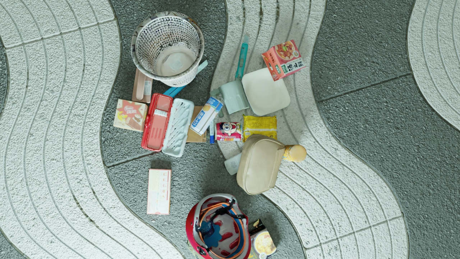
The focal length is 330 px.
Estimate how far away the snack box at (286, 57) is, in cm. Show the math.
Edges: (267, 67), (299, 52)
Real size ≈ 12.9 cm
Apparent size = sqrt((299 - 267)^2 + (67 - 52)^2) = 35 px
Depth = focal length * real size / apparent size = 330 * 12.9 / 35 = 121.6 cm
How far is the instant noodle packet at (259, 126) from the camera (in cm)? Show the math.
Edges: (243, 128), (276, 128)
Real size ≈ 12.2 cm
Apparent size = 276 - 243 = 33 px
Depth = focal length * real size / apparent size = 330 * 12.2 / 33 = 122.0 cm
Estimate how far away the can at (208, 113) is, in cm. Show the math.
Edges: (217, 99), (195, 132)
Real size ≈ 13.6 cm
Apparent size = sqrt((217 - 195)^2 + (132 - 99)^2) = 40 px
Depth = focal length * real size / apparent size = 330 * 13.6 / 40 = 112.2 cm
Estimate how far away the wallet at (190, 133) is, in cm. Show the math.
Edges: (196, 105), (196, 142)
Real size ≈ 13.1 cm
Apparent size = 142 - 105 = 37 px
Depth = focal length * real size / apparent size = 330 * 13.1 / 37 = 116.8 cm
